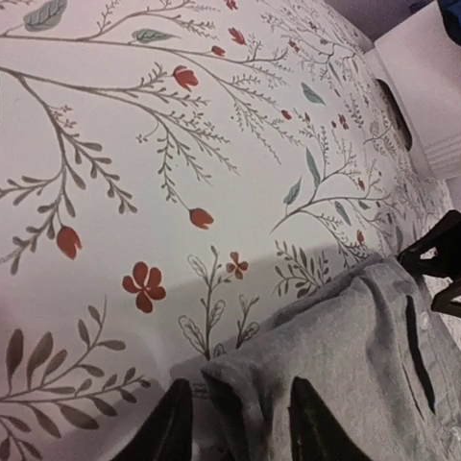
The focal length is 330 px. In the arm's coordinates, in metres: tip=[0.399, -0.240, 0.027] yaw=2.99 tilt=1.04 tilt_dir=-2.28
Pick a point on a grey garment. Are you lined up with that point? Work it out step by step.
Grey garment: at (368, 346)
Where the gripper would land if lowered vertically: (236, 391)
Gap right in the image ≈ 0.082 m
Gap up in the image ≈ 0.012 m
Image right, in the arm's axes = (cos(yaw), sin(yaw)) = (cos(2.99), sin(2.99)) = (-0.989, 0.151)
Image up, in the arm's axes = (-sin(yaw), cos(yaw)) = (-0.151, -0.989)
Move = gap right × image right + gap up × image up = 0.082 × (-0.989, 0.151) + 0.012 × (-0.151, -0.989) = (-0.083, 0.001) m
Goal = tip + move = (0.399, -0.240) + (-0.083, 0.001) = (0.316, -0.239) m
Length of the move = √((-0.083)² + 0.001²) = 0.083 m
Lined up (within 0.02 m)? 0.083 ≥ 0.02, so no
